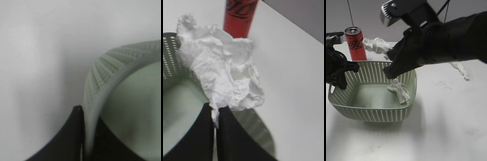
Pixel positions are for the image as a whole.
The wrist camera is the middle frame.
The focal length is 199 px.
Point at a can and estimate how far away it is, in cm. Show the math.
Pixel: (244, 10)
Opposite edges: (225, 10), (254, 13)
Apparent size = sqrt((254 - 225)^2 + (13 - 10)^2) = 29 px
Real size ≈ 4.5 cm
Depth = focal length * real size / apparent size = 199 * 4.5 / 29 = 30.9 cm
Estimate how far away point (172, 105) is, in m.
0.340
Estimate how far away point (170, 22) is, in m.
0.448
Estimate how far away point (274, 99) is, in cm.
36.4
